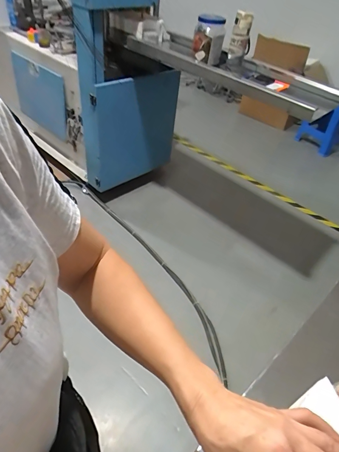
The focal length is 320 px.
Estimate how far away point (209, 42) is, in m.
1.387
